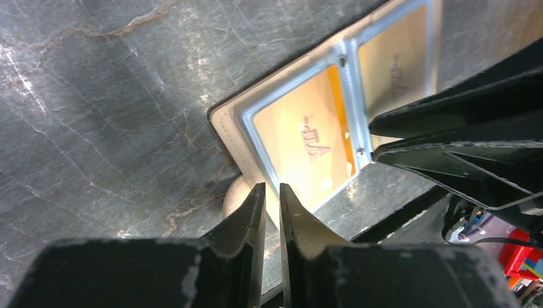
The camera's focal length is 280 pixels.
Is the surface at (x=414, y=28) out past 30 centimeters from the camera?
no
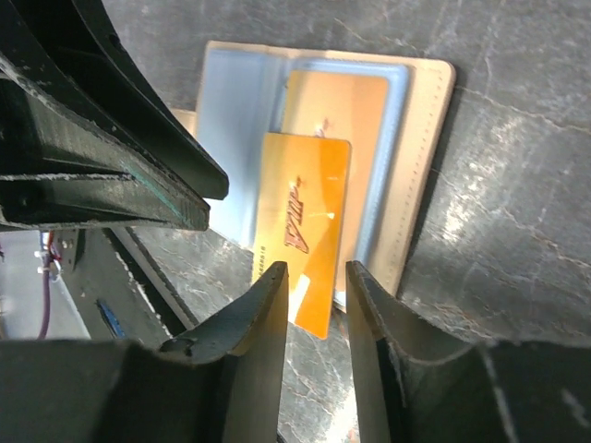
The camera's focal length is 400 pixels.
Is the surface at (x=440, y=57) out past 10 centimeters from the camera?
yes
